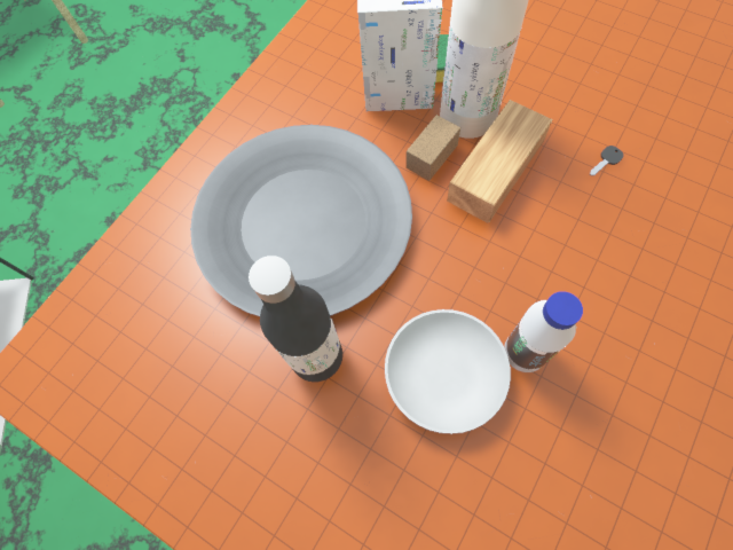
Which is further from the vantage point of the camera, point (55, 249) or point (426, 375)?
point (55, 249)

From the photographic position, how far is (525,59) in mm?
729

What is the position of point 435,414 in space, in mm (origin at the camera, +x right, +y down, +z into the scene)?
(72, 145, 538)

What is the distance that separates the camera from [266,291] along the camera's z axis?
36.2 cm

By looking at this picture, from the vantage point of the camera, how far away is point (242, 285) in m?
0.60

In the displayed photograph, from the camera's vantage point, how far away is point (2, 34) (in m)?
1.98

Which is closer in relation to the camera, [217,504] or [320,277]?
[217,504]

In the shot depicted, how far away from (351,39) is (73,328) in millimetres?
541

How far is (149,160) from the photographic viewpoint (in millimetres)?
1710

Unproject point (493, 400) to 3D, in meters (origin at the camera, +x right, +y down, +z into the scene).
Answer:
(0.130, 0.128, 0.530)

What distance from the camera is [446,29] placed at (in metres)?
0.76

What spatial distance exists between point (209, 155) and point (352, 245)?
24.0 centimetres

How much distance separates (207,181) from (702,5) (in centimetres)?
74.6

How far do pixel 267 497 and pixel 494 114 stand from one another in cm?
51.9

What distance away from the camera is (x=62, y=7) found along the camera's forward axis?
179.7 cm

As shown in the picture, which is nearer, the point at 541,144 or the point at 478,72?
the point at 478,72

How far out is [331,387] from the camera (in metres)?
0.56
